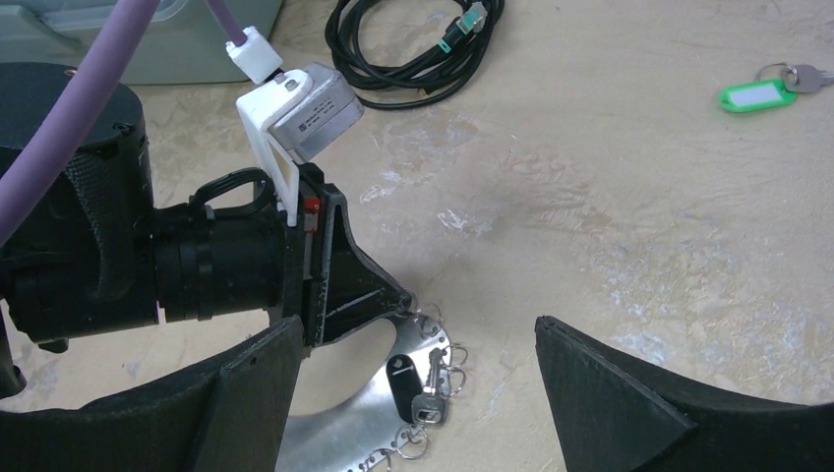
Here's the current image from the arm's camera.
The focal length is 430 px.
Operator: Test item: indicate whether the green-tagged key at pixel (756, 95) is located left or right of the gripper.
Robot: right
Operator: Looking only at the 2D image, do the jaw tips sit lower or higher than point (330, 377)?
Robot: higher
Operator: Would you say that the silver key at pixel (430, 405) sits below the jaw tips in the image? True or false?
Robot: true
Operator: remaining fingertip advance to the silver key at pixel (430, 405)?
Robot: 3.8 centimetres
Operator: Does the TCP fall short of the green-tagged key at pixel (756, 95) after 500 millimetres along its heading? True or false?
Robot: false
